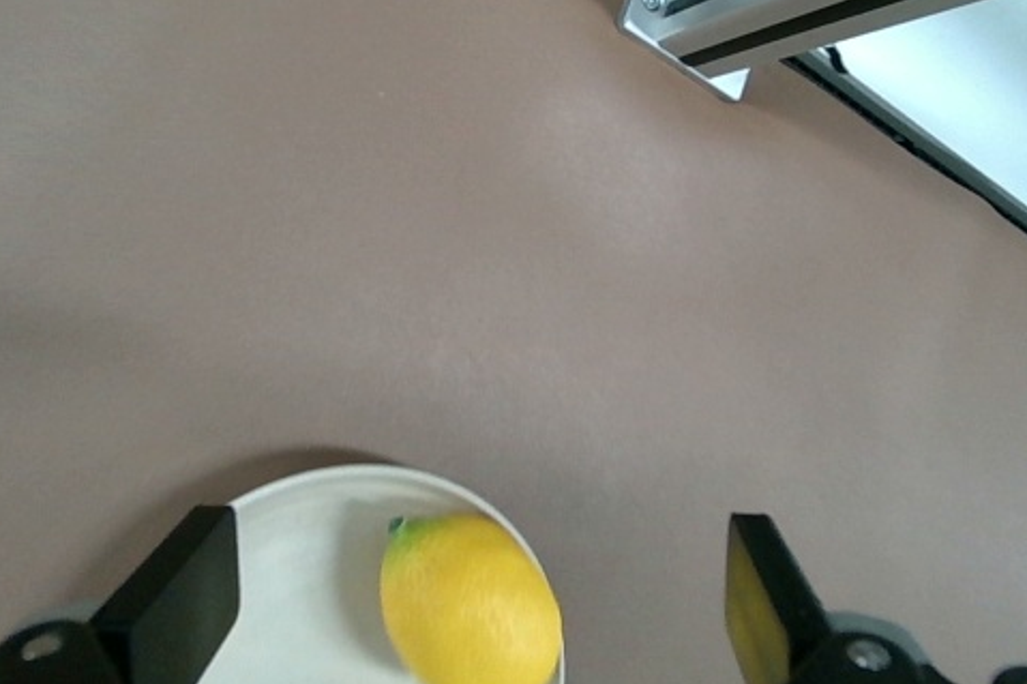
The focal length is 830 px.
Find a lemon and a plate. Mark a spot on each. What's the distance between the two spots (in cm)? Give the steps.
Lemon: at (470, 610), depth ≈ 30.5 cm
Plate: at (303, 670), depth ≈ 32.5 cm
Offset across the image ≈ 7.5 cm
Depth offset = 32.5 − 30.5 = 2.0 cm
Distance = √(offset across the image² + depth offset²) = √(7.5² + 2.0²) = 7.8 cm
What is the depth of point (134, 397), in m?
0.308
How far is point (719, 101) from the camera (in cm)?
44.0
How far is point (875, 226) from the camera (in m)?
0.492
